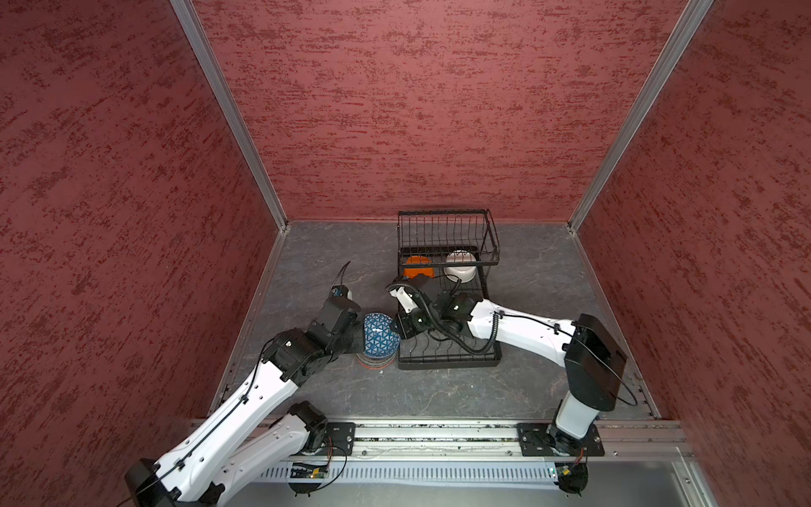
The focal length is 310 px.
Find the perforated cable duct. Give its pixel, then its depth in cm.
(542, 470), 71.7 cm
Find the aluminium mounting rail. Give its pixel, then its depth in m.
(375, 440), 0.763 m
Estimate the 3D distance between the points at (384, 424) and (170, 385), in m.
0.505
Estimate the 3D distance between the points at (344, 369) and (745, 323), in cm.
92.6
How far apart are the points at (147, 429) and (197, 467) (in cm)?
38.7
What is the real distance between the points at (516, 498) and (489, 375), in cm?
73.8
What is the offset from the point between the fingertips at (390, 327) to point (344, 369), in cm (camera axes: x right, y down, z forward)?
-13.6, 13.4, 5.4
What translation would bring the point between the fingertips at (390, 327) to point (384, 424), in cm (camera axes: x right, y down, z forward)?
-1.5, 24.4, -2.6
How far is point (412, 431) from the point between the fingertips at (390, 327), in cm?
26.2
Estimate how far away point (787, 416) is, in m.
0.554
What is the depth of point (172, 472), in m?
0.391
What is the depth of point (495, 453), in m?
0.745
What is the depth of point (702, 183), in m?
0.721
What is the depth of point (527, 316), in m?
0.534
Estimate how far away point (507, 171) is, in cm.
108.2
